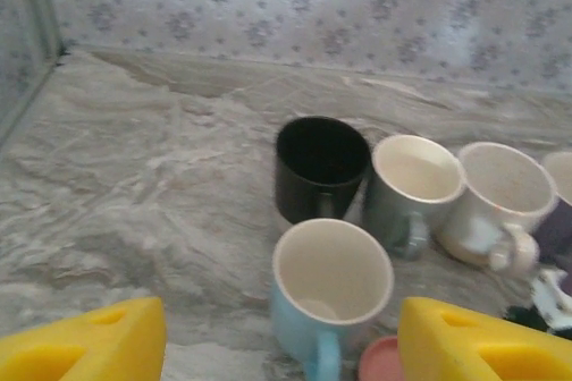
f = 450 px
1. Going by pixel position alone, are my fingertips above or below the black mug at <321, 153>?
In the camera image, the fingertips are below the black mug at <321, 153>.
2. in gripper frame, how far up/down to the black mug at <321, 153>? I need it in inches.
The gripper's vertical error to the black mug at <321, 153>, expressed in its own frame, is 4.3 in down.
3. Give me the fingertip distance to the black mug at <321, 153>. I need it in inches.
The fingertips are 13.2 in from the black mug at <321, 153>.
